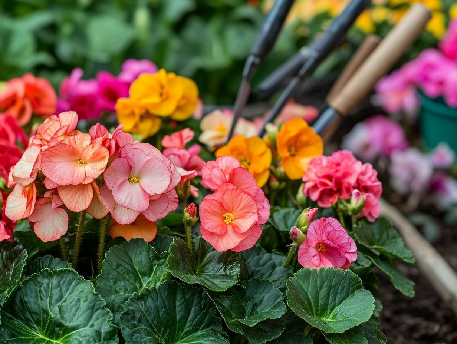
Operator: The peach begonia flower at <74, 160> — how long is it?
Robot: It's about 49 mm long.
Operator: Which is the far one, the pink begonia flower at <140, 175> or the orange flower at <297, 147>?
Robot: The farther one is the orange flower.
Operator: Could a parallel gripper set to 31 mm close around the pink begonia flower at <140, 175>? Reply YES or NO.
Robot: NO
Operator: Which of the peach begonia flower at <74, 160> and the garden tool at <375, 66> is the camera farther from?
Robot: Farther: the garden tool
